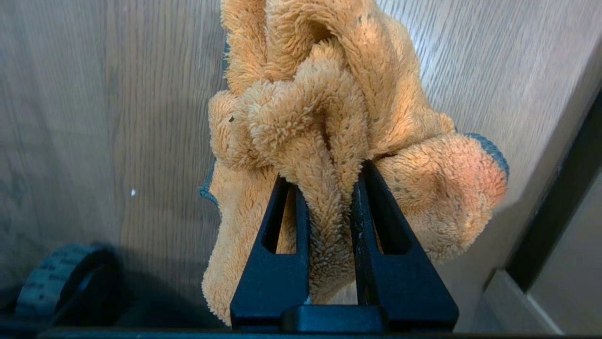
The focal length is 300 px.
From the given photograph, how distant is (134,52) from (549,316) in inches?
25.03

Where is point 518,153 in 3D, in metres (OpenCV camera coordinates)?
(0.308, -0.022, 0.416)

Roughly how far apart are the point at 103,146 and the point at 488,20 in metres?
0.534

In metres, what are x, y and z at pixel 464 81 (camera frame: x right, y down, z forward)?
(0.211, -0.113, 0.381)

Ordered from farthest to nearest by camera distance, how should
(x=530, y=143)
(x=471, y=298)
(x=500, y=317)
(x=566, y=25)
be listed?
(x=471, y=298)
(x=500, y=317)
(x=530, y=143)
(x=566, y=25)

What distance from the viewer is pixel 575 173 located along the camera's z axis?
0.386 m

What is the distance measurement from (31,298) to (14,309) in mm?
25

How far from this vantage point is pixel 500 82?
1.253 ft

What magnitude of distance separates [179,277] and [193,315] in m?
0.081

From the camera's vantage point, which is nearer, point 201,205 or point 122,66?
point 122,66

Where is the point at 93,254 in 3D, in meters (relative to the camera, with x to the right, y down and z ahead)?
(-0.306, 0.127, 0.442)

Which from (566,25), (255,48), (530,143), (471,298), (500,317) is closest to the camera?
(255,48)

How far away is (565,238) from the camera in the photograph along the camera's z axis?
1.258ft

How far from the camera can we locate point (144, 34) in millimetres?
373

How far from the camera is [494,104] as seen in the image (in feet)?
1.287

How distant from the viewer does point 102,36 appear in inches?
14.77

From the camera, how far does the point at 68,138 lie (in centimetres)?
42.6

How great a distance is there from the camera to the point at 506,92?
38.6cm

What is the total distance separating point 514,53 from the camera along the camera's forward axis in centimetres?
37.0

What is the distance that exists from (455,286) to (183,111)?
512 millimetres

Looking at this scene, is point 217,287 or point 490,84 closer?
point 217,287

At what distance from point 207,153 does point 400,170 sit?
1.137ft

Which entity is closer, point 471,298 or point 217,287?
point 217,287
